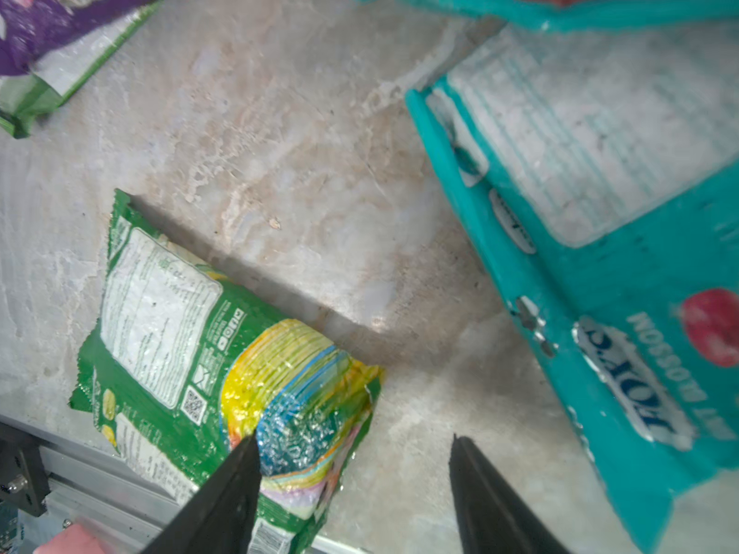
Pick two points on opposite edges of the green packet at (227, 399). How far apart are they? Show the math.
Physical span ≈ 13.1 cm
Edge pixels: (101, 313), (339, 476)
Apparent span = sqrt((339 - 101)^2 + (476 - 313)^2) = 288 px
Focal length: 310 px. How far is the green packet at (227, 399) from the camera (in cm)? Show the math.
Depth = focal length * physical span / apparent span = 310 * 13.1 / 288 = 14.1 cm
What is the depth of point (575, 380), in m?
0.089
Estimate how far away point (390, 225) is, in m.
0.115
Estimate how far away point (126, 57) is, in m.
0.137
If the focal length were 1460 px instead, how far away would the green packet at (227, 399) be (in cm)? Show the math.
Depth = focal length * physical span / apparent span = 1460 * 13.1 / 288 = 66.4 cm
